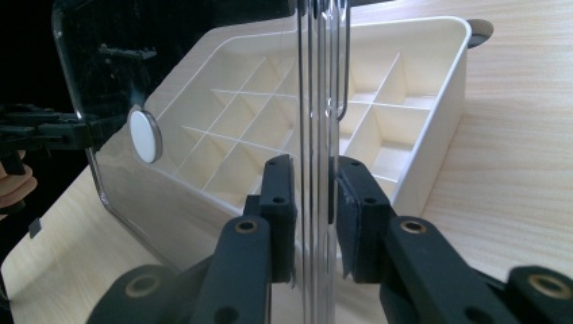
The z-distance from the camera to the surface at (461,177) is 22.0 centimetres.
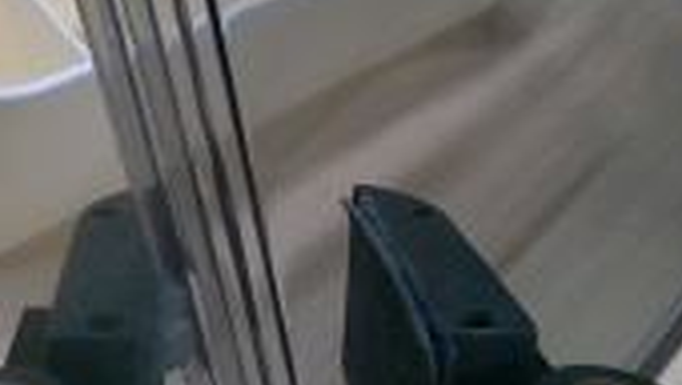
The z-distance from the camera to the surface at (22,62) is 23.5 centimetres.
